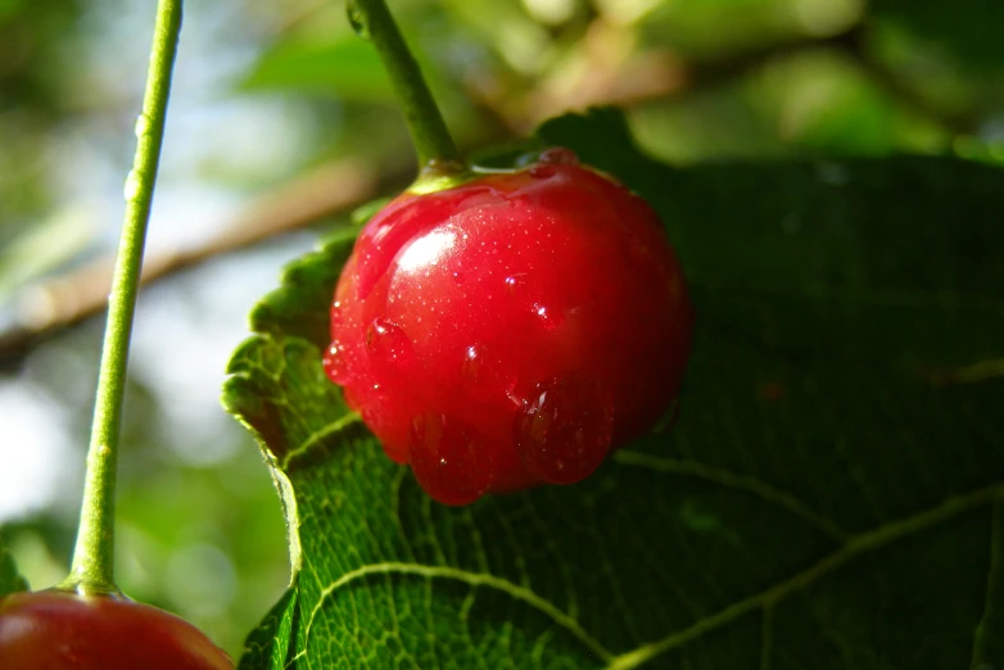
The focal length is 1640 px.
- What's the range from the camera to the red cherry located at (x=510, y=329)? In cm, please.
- 8.7 centimeters
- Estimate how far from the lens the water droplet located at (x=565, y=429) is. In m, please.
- 0.086 meters
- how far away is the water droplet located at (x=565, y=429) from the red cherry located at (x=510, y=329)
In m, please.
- 0.006 meters
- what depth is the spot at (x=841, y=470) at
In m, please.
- 0.106 meters
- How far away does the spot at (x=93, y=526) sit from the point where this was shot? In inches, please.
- 3.5 inches
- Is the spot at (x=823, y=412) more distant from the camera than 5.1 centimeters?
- yes
